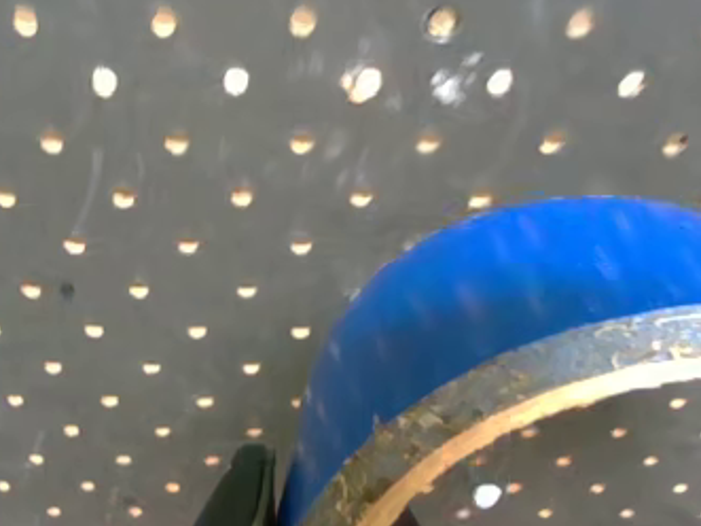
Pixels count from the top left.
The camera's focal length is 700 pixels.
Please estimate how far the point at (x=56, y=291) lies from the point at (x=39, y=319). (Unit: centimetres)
1.1

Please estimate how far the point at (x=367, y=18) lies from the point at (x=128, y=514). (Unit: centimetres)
17.3

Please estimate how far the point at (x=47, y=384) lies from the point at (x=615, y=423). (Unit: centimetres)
15.7

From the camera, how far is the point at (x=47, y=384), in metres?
0.180

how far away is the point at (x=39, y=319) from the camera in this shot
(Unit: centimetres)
16.6

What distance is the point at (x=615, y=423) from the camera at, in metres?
0.201

